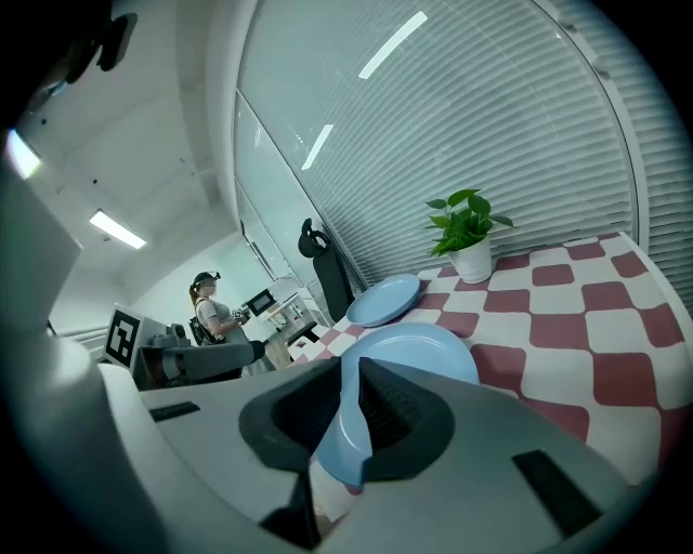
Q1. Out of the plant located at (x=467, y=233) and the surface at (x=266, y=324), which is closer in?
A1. the plant located at (x=467, y=233)

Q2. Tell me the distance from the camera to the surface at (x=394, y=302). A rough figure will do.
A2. about 482 mm

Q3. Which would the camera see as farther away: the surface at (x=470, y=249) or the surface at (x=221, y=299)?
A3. the surface at (x=221, y=299)

